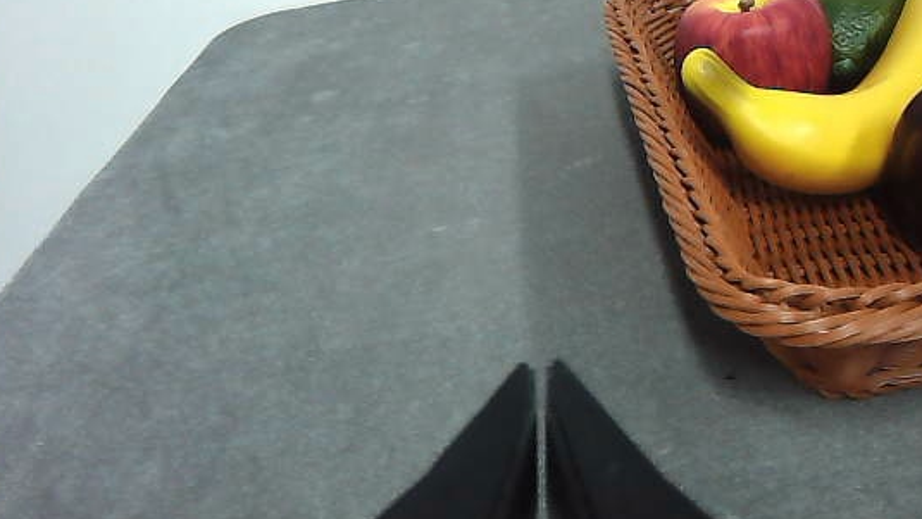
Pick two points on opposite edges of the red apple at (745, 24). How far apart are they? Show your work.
Physical span ≈ 6.4 cm
Edges: (685, 9), (829, 45)
Span in the image = sqrt((829 - 685)^2 + (45 - 9)^2) = 148 px
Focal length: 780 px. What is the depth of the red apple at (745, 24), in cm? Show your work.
Depth = focal length * physical span / span in the image = 780 * 6.4 / 148 = 33.7 cm
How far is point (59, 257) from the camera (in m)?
0.407
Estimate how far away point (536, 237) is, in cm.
35.6
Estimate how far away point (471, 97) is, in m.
0.493
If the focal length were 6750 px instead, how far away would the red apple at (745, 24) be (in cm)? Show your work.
Depth = focal length * physical span / span in the image = 6750 * 6.4 / 148 = 291.9 cm
